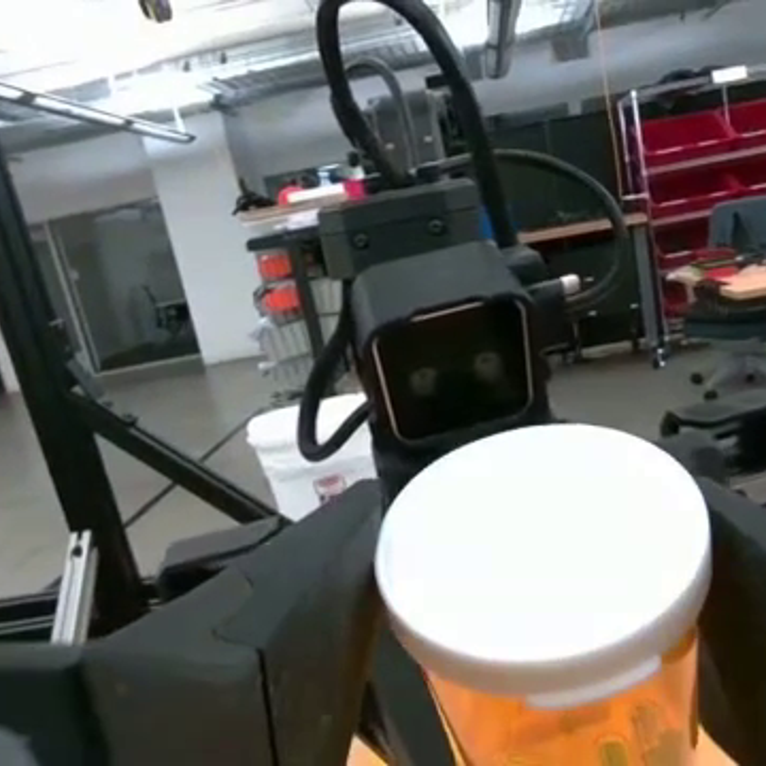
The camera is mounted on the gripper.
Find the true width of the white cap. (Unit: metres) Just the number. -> 0.042
